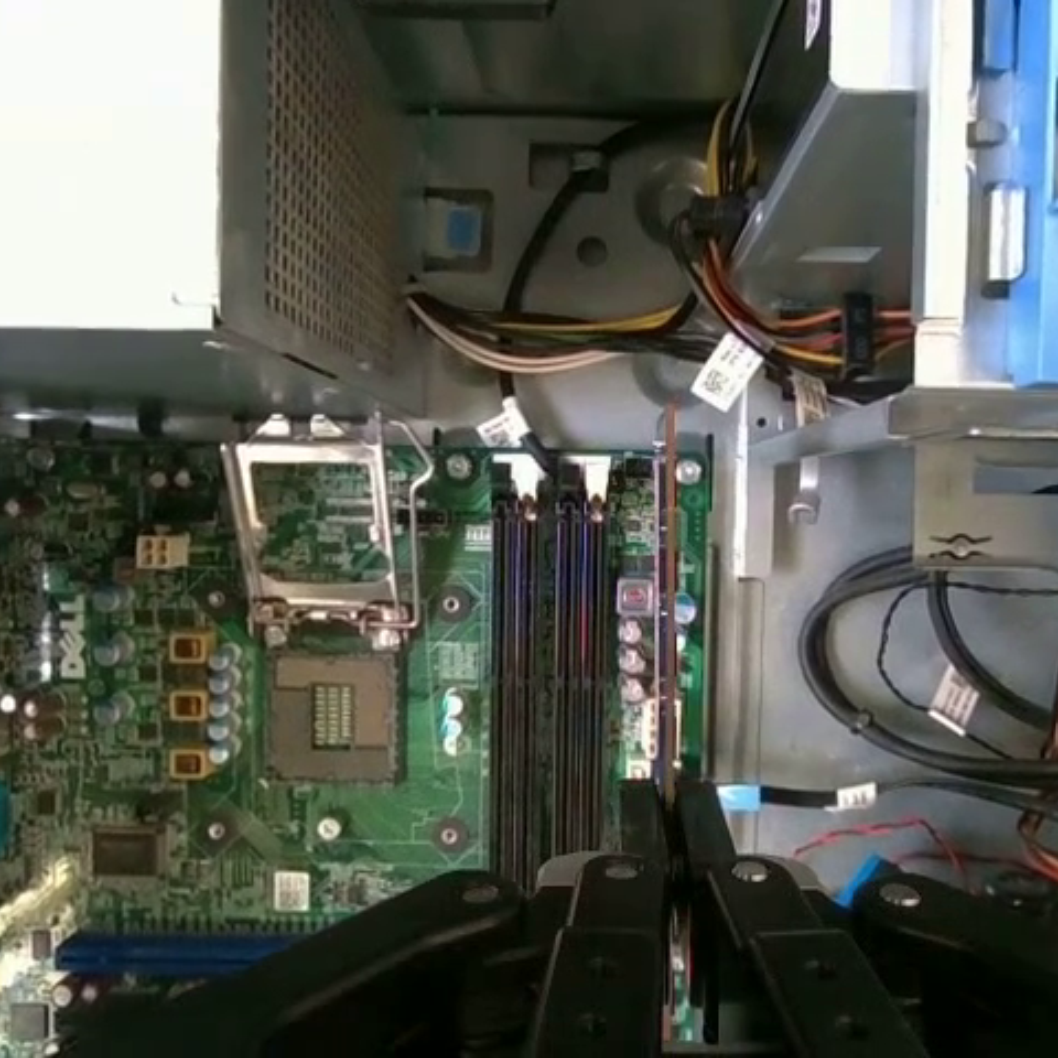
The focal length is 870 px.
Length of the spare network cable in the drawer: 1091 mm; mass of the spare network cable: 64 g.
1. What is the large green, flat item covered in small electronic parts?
It is a computer motherboard.
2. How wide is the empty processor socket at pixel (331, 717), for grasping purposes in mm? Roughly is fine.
40 millimeters
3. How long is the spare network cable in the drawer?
The spare network cable is 1091 mm long.
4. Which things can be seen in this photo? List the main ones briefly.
Motherboard, memory slots, CPU socket, cables, metal case, black gripper
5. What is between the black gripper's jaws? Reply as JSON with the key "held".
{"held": "a thin, flat board seen edge-on"}
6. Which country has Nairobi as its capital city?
Nairobi is the capital of Kenya.
